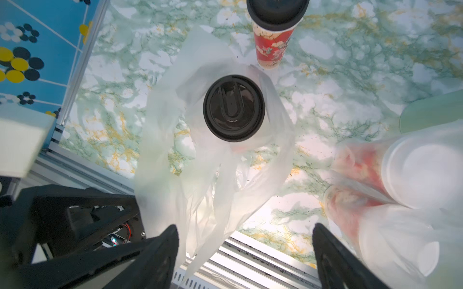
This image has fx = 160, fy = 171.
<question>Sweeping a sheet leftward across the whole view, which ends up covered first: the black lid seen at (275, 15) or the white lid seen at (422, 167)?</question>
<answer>the white lid</answer>
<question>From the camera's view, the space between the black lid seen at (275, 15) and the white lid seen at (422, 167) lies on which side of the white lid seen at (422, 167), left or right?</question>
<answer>left</answer>
